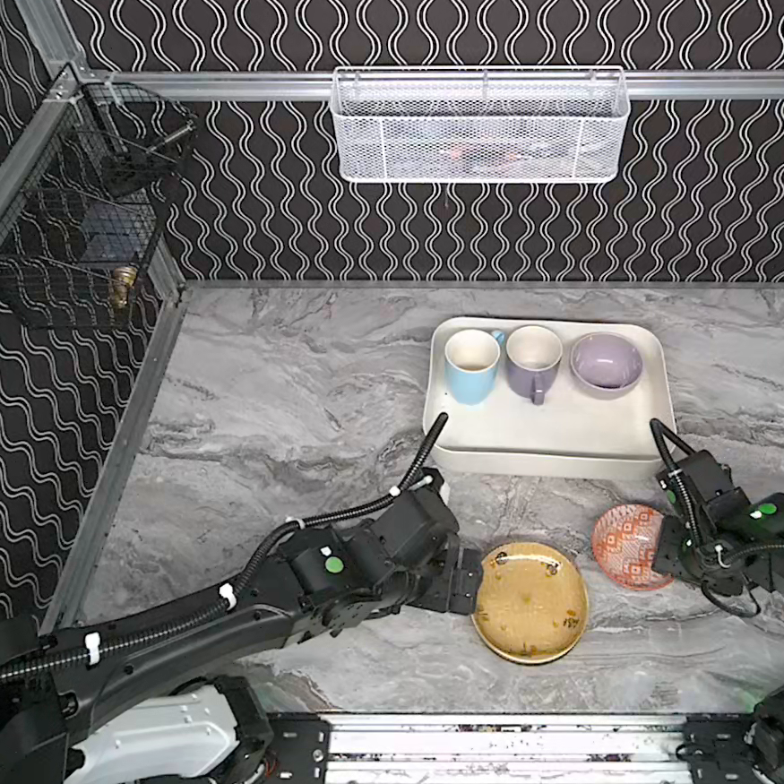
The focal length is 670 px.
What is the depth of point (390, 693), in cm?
80.5
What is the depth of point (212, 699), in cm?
64.3
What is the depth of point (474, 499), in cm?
96.4
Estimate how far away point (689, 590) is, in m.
0.881
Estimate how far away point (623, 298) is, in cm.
120.9
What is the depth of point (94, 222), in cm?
91.9
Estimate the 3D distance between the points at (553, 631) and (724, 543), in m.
0.299
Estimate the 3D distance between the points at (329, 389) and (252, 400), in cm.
12.3
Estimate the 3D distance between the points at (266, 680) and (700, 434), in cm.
69.9
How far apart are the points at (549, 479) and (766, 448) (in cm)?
34.0
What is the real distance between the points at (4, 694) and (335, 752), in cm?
41.6
